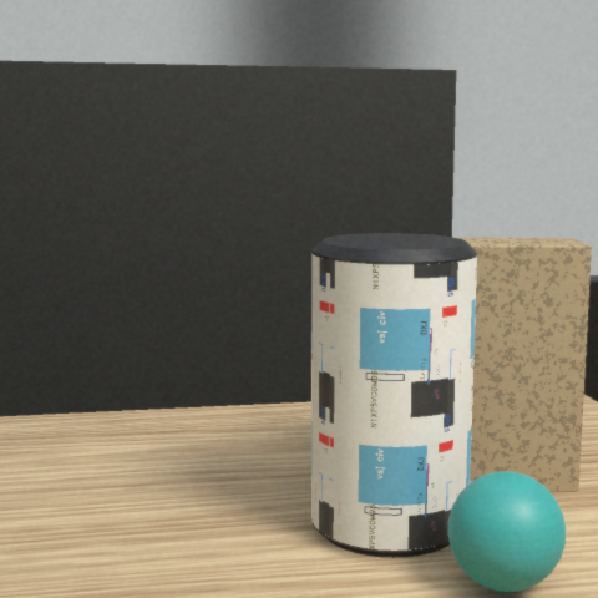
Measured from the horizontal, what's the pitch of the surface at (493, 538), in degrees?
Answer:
76
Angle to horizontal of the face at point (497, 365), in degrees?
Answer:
90
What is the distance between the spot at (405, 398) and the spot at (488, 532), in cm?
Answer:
5.9
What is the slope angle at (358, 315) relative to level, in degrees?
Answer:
90
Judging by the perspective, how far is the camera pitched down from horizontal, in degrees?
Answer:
10
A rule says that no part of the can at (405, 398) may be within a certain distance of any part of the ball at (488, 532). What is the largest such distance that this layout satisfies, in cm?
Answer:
1.1
